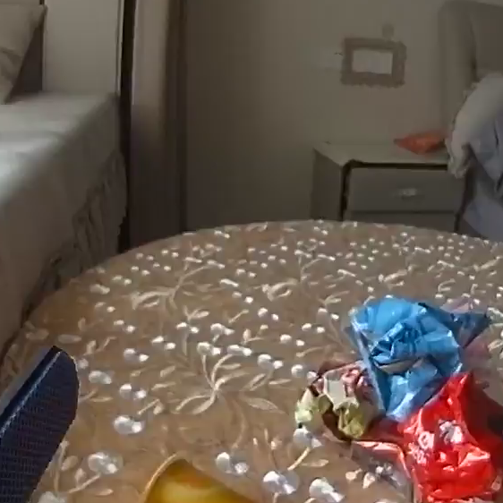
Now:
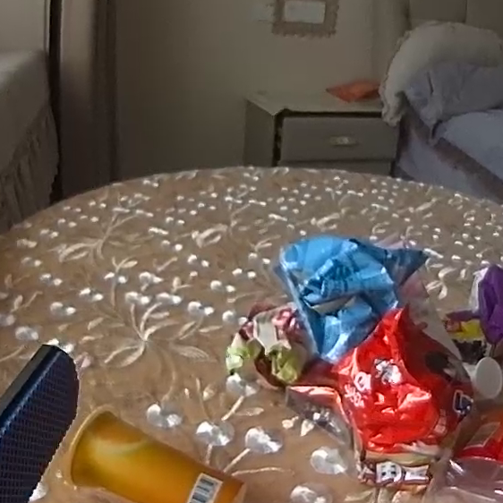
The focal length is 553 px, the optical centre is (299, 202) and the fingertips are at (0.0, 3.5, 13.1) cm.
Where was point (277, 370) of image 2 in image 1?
[343, 425]
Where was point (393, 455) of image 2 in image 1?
out of view
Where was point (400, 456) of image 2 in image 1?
out of view
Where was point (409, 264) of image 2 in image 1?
[474, 327]
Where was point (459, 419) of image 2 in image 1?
out of view
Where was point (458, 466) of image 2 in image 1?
out of view
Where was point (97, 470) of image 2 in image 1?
out of view
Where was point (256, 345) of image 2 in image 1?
[325, 400]
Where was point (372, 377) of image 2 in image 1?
[435, 436]
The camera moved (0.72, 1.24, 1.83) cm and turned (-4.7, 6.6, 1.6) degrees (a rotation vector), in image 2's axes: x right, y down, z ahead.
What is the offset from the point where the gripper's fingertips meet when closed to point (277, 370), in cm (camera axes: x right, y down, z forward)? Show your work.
In image 1: (343, 425)
Lens distortion: too large to triangulate
Depth by eye ~ 35.1 cm
Right of the camera ~ -1.5 cm
Down from the camera ~ 11.0 cm
From the fingertips = (right, down, depth) - fingertips = (-1.5, 11.0, 35.1) - (0.0, 3.5, 13.1) = (-1.5, 7.5, 22.0) cm
If I closed now, would that point be between the fingertips? no
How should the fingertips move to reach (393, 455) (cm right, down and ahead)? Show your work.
In image 1: out of view, so can't triangulate
Depth by eye ~ 28.4 cm
Right of the camera ~ 5.3 cm
Down from the camera ~ 14.2 cm
From the fingertips = (right, down, depth) - fingertips = (5.3, 14.2, 28.4) - (0.0, 3.5, 13.1) = (5.3, 10.7, 15.3) cm
If I closed now, would that point be between the fingertips? no
